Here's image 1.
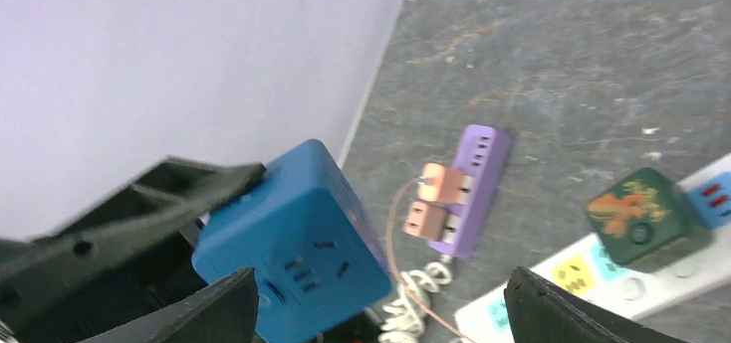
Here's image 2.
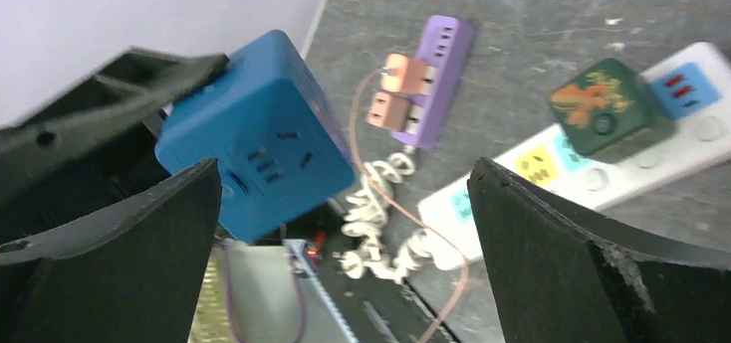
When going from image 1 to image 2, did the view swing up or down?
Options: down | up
down
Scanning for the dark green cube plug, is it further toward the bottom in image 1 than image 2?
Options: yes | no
yes
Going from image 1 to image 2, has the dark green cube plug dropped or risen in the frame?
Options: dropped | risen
risen
